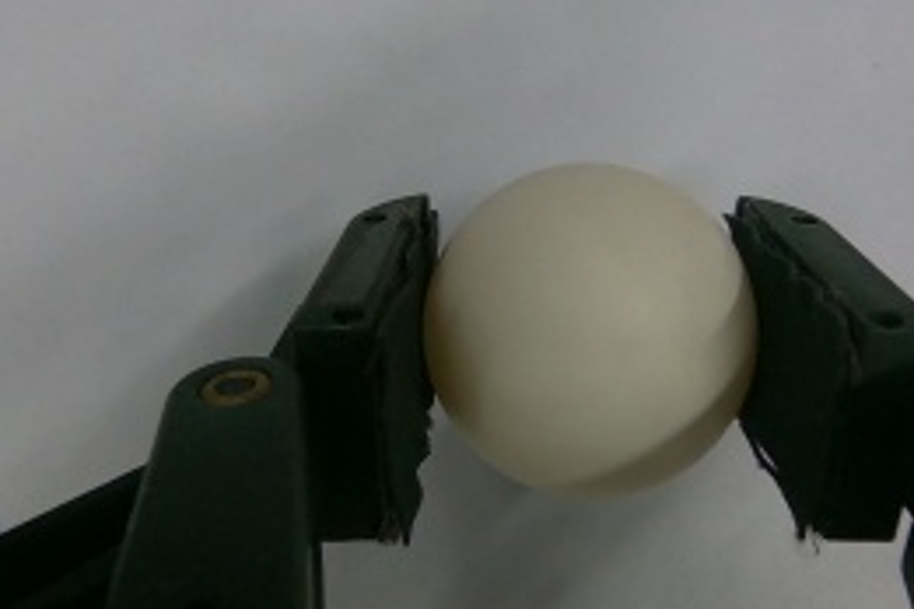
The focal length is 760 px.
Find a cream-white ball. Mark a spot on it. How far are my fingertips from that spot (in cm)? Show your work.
Where the fingertips would meet: at (576, 285), depth: about 11.4 cm
Cream-white ball: at (586, 327), depth: about 7.5 cm
Ahead = object depth - fingertip depth = 7.5 - 11.4 = -3.9 cm
Right of the fingertips: about -0.2 cm
Down from the fingertips: about 0.2 cm
Straight-line distance = sqrt(ahead^2 + right^2 + down^2) = sqrt((-3.9)^2 + (-0.2)^2 + 0.2^2) = 3.9 cm
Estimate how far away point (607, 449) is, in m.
0.08
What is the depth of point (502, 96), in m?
0.14
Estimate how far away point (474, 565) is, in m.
0.12
